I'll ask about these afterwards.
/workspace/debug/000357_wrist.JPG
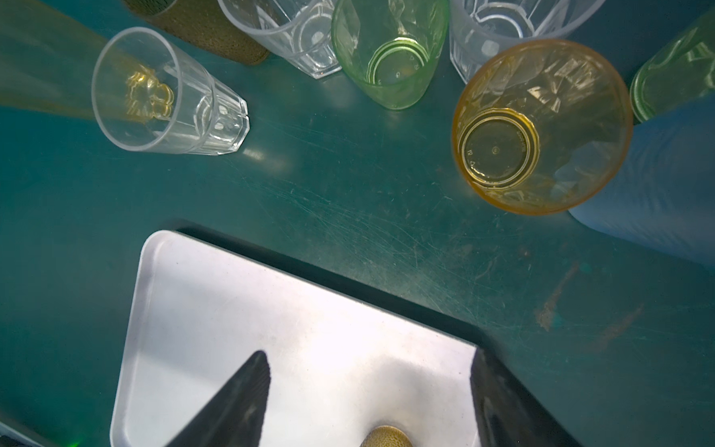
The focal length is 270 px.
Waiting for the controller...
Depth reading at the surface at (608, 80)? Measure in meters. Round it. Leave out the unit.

0.13

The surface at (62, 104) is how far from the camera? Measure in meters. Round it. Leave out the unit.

0.22

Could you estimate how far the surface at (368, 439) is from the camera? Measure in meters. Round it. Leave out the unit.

0.25

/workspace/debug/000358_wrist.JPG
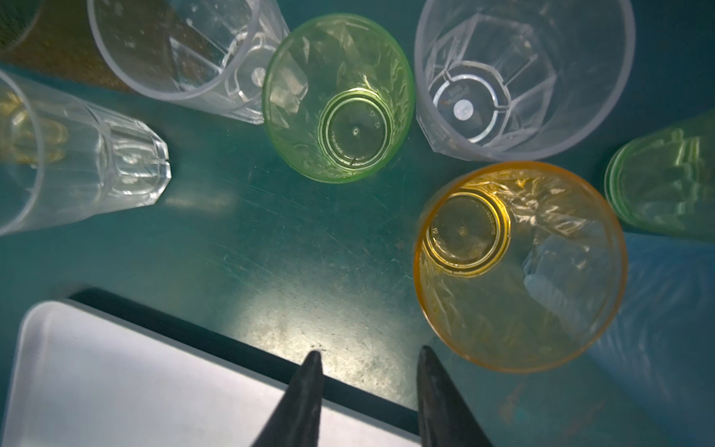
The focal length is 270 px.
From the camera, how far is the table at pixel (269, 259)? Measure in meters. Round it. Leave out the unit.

0.22

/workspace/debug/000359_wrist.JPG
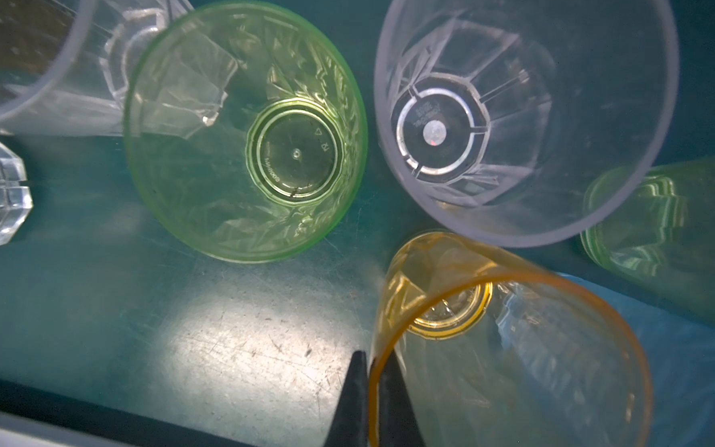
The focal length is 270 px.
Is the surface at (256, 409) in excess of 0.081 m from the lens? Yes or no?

Yes.

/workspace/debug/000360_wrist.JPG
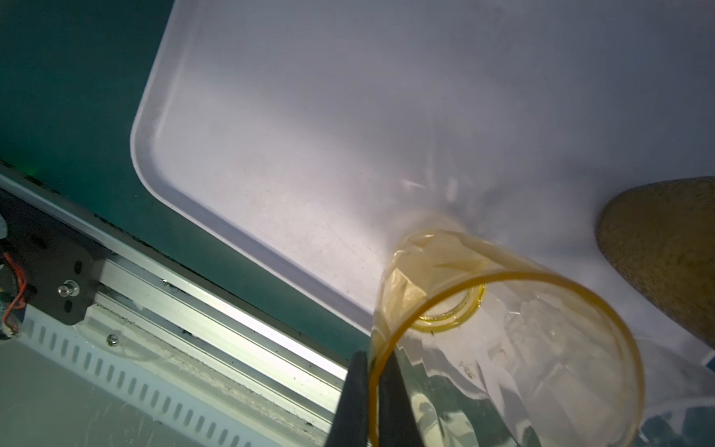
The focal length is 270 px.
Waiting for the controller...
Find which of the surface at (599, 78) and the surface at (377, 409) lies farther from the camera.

surface at (599, 78)

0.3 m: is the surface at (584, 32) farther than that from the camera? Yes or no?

No.

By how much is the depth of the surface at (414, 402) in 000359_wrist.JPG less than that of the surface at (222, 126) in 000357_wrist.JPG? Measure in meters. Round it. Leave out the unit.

0.12

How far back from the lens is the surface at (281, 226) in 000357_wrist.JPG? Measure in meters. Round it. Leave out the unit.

0.28

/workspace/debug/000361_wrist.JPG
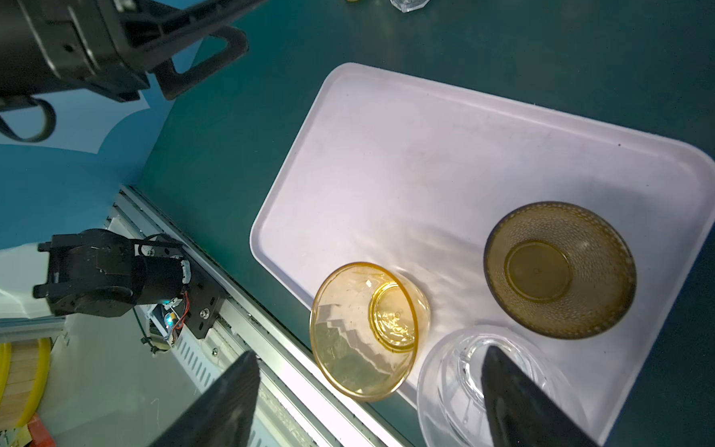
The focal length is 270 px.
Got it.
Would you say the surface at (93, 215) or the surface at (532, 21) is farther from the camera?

surface at (93, 215)

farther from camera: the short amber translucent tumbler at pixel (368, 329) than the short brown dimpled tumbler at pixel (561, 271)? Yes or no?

Yes.

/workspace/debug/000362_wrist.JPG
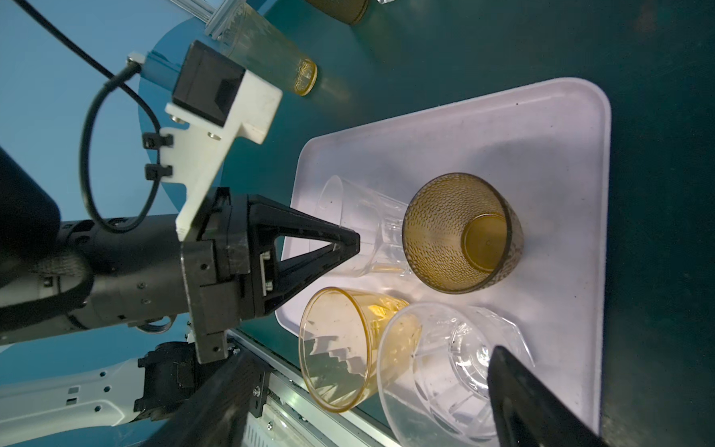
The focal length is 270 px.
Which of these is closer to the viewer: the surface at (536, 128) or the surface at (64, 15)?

surface at (536, 128)

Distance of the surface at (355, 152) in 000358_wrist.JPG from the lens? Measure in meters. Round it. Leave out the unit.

0.20

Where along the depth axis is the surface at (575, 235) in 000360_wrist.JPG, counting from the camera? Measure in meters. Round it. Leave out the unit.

0.17

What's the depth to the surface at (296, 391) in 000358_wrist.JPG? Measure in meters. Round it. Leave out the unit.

0.08

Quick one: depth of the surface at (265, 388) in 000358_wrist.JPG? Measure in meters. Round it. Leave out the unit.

0.23

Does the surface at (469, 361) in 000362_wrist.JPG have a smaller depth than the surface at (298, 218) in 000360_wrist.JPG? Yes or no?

No.

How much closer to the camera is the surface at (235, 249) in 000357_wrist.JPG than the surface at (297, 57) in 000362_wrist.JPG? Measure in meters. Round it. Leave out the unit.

0.15

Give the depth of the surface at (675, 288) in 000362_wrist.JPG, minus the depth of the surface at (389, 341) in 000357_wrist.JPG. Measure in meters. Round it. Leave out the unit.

-0.10

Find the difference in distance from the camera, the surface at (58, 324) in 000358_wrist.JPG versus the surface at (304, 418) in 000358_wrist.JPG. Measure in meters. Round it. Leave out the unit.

0.18

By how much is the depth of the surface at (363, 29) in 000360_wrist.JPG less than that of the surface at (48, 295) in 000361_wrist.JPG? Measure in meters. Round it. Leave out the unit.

0.12

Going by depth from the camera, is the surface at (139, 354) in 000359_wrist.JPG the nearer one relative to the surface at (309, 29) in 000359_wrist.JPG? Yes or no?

No.

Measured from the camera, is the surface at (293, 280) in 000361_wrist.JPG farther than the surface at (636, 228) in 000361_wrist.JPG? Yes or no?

Yes.

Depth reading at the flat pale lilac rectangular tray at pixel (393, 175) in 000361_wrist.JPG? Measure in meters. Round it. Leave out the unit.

0.30

